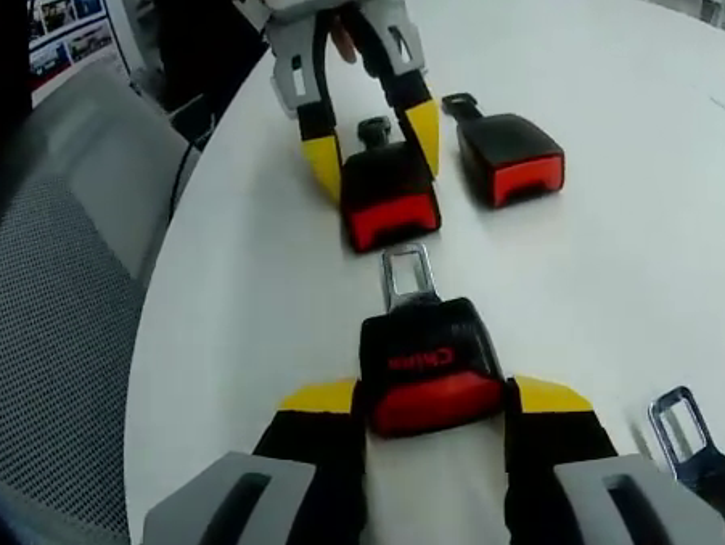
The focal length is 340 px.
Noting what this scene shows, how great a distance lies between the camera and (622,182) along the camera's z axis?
16.7 cm

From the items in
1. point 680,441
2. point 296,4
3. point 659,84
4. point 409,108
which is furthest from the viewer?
point 659,84

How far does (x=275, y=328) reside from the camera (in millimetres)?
181

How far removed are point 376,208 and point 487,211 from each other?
6.7cm

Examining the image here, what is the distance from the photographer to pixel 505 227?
0.578 ft

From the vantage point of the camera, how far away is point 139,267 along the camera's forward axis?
305 millimetres

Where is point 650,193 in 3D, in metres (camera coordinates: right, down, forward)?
(0.180, -0.046, 0.154)

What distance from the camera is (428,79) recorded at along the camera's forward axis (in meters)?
0.339

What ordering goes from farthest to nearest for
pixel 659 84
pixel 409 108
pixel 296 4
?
pixel 659 84
pixel 409 108
pixel 296 4

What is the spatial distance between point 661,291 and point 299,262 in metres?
0.204

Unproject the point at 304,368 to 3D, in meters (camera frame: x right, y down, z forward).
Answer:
(-0.029, 0.047, 0.161)

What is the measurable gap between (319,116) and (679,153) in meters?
0.272

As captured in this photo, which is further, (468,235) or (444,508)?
(468,235)

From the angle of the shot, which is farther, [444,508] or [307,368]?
[307,368]

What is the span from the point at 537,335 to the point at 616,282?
0.170 ft

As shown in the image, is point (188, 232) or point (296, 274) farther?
point (188, 232)

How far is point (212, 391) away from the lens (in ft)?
0.549

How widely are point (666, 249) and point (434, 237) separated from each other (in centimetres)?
13.6

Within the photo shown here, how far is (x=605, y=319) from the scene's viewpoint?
0.125 meters

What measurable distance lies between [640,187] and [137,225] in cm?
45.5

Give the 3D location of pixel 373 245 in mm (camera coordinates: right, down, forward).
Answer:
(6, -15, 189)

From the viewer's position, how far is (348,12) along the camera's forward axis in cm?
17.7

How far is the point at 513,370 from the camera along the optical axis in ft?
0.422
